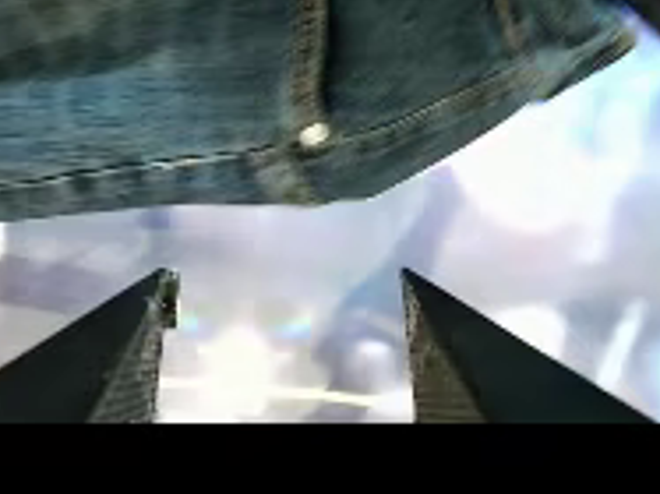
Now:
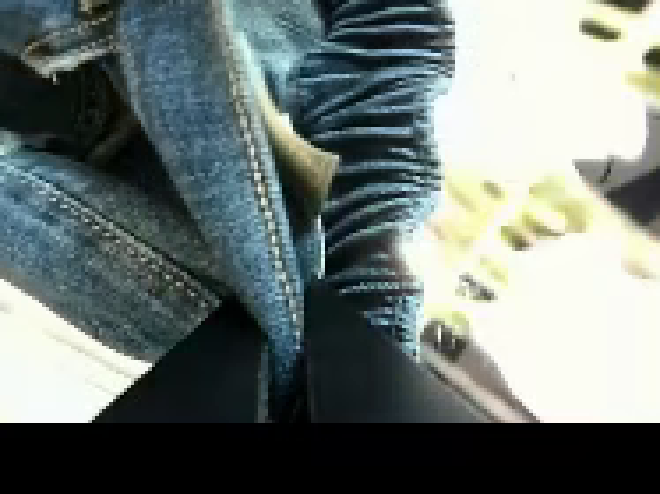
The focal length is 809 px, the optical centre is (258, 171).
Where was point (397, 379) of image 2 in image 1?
on the gripper
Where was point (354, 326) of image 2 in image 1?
on the gripper
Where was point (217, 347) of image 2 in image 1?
on the gripper
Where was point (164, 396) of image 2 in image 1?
on the gripper
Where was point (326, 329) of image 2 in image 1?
on the gripper
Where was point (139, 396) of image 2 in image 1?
on the gripper
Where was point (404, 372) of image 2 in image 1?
on the gripper
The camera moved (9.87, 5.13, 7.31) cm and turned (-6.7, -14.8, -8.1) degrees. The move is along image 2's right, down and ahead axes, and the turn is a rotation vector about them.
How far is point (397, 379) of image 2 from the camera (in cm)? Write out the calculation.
Match in image 1: it moves with the camera, so can't triangulate
Depth ≈ 11.4 cm
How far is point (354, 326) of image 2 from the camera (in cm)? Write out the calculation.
Match in image 1: it moves with the camera, so can't triangulate
Depth ≈ 13.4 cm
